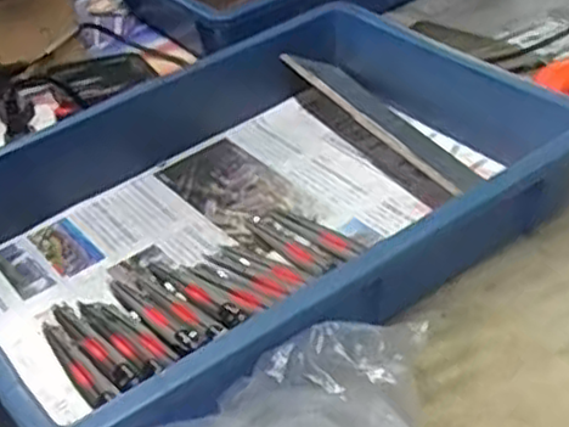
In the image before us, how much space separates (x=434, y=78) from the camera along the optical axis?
70.0 cm

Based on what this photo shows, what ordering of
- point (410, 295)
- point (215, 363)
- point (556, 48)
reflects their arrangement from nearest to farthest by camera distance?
point (215, 363) → point (410, 295) → point (556, 48)

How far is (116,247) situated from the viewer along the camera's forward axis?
0.615m

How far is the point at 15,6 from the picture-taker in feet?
2.674

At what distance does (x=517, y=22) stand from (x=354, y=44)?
205mm

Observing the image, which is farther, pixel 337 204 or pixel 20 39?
pixel 20 39

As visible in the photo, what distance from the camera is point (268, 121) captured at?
0.734m

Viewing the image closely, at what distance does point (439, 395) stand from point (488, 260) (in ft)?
0.422

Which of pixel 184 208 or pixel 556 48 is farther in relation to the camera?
pixel 556 48

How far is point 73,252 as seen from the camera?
0.618 meters

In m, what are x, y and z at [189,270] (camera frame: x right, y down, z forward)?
(-0.067, 0.040, 0.582)

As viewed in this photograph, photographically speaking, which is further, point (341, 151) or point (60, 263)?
point (341, 151)

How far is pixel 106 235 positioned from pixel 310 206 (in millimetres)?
158

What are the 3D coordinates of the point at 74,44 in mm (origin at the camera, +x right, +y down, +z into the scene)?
(-224, -181, 871)

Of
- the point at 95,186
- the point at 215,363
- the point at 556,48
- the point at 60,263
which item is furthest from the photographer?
the point at 556,48

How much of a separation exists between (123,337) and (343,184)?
0.219 m

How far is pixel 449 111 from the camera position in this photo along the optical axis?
2.289ft

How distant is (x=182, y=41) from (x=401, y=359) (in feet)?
1.929

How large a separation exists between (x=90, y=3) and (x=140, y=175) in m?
0.410

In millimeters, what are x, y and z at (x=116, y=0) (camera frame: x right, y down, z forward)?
(-212, -269, 1030)

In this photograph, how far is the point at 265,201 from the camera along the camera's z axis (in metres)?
0.644

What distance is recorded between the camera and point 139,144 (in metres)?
0.687

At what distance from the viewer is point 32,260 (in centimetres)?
61.3
